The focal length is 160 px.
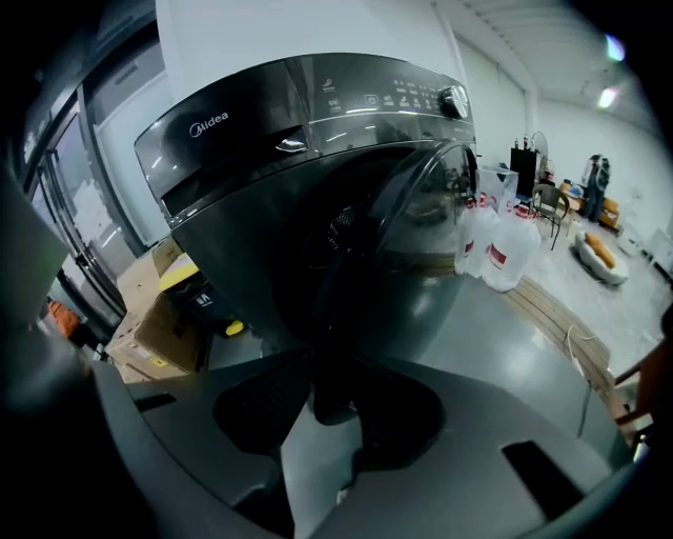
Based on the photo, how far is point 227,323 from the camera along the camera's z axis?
2.859 ft

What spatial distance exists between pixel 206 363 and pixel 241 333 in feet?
0.99

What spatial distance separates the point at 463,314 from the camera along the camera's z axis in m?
0.63

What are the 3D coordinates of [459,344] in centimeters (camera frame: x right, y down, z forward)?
(54.7, 31.0, 54.5)

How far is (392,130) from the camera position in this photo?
155mm

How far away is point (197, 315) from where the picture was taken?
70.0 cm

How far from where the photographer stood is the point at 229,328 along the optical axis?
858 mm

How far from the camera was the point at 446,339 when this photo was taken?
1.908ft

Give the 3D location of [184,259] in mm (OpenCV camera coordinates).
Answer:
(-676, -63, 568)

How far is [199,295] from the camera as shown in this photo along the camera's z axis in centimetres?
64.2

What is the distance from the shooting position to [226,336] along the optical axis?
865 mm

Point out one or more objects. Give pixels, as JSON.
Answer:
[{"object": "washing machine", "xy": [274, 158]}, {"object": "door", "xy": [427, 200]}]
